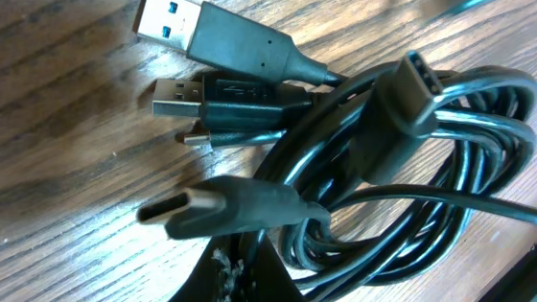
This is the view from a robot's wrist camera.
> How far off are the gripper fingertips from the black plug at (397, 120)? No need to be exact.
approx 6 cm
